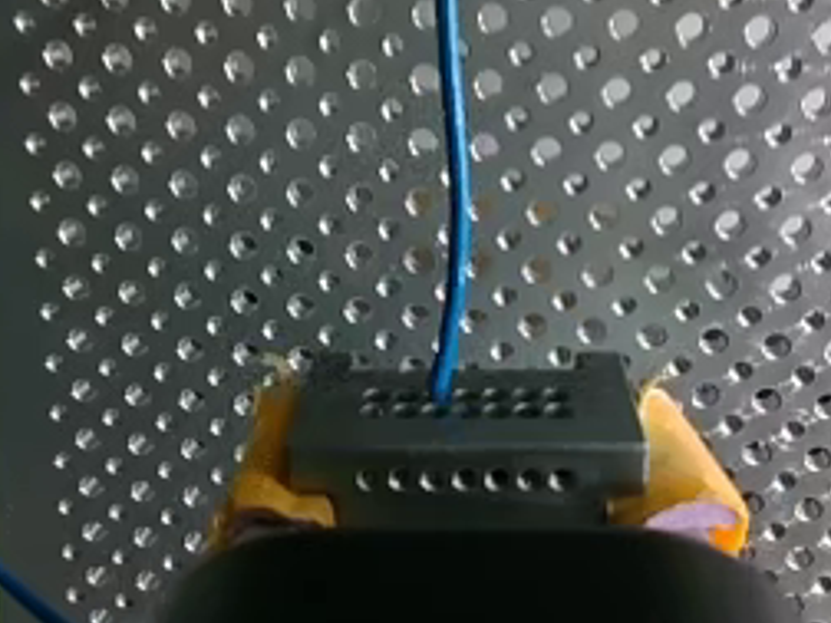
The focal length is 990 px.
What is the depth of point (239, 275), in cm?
34.1
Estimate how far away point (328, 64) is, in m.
0.314
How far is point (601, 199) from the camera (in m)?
0.320
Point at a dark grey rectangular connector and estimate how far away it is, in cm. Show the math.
Location: (519, 456)
Edge pixels: (288, 440), (641, 440)
Span in pixels = 641 - 288 = 353 px
Real span ~ 4.1 cm
Depth = focal length * real span / span in pixels = 990 * 4.1 / 353 = 11.5 cm
